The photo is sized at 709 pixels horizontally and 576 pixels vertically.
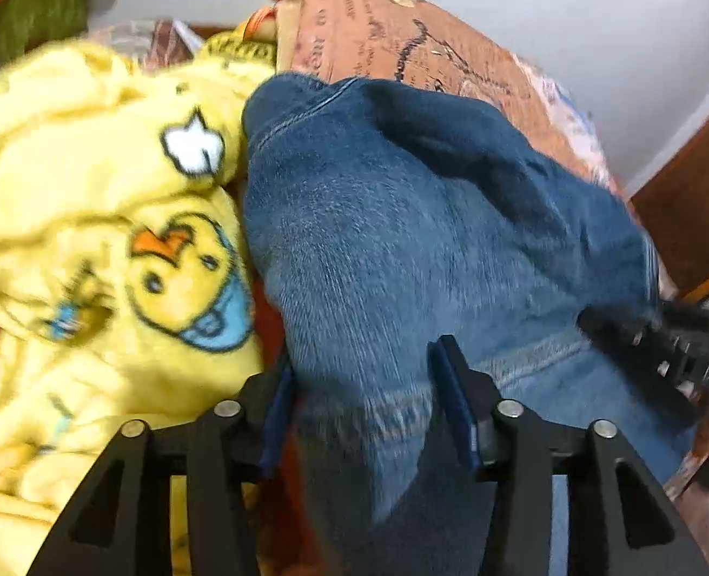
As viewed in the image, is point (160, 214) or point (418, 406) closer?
point (418, 406)

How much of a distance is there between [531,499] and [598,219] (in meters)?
0.166

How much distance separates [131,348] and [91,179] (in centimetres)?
9.3

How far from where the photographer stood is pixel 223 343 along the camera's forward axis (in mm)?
138

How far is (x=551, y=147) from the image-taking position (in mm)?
364

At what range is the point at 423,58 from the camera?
28.6 cm

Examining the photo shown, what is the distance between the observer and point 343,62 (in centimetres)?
23.4

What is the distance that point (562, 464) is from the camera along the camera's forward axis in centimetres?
6.1

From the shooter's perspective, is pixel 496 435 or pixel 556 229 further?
pixel 556 229

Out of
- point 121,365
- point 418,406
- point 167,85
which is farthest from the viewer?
point 167,85

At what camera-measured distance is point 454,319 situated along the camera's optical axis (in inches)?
4.56

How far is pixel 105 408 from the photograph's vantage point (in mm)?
114

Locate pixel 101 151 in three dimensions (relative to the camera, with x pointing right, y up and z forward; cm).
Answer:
(-14.1, 7.1, 13.2)

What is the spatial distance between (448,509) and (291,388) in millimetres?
59

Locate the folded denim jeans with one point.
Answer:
(423,238)

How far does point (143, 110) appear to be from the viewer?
15.6 cm

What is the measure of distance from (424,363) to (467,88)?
372 mm

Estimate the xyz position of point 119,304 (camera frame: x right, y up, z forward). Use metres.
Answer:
(-0.103, -0.009, 0.119)

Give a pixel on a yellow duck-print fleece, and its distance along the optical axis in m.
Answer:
[98,238], 0.132 m
